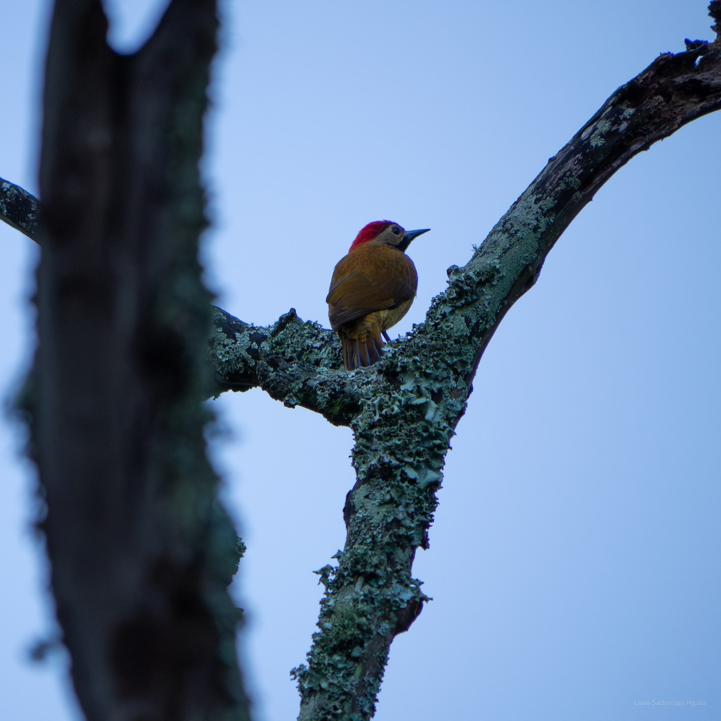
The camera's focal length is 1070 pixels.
depth check: the woodpecker @ (371, 289) vs pixel (554, 173), which is farther
Reply in plain English.
=> The woodpecker @ (371, 289), by depth.
farther from camera: pixel (115, 205) than pixel (409, 413)? Reply YES or NO.
=> NO
If I'm looking through this camera, how far away is pixel (51, 556)? No need to be exact. Reply in plain English.
=> Roughly 376 mm from the viewpoint.
Kindly provide the distance between pixel (115, 205) and the woodpecker @ (371, 289). No need to be exact. Reply in plain English.
=> My estimate is 503 mm.
Let me check the distance from pixel (554, 173) to pixel (409, 413). No need to be exact. Reply in plain English.
=> Looks like 171 mm.
